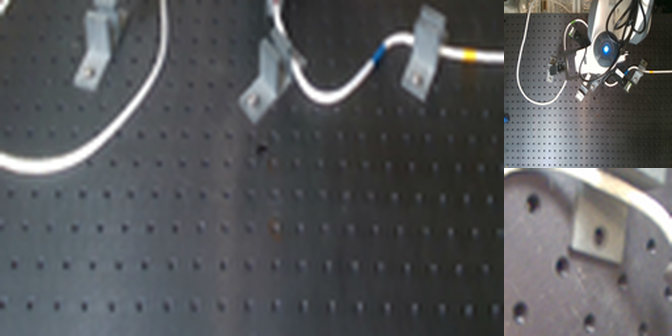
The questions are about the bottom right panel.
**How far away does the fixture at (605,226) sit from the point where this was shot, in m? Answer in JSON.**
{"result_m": 0.139}

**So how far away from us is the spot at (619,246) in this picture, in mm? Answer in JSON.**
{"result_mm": 143}

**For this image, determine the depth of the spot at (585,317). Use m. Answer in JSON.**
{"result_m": 0.143}

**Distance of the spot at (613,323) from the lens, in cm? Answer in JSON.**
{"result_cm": 14.4}

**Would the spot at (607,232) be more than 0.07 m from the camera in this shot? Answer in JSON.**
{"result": true}

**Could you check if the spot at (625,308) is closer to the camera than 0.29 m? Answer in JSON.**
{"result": true}

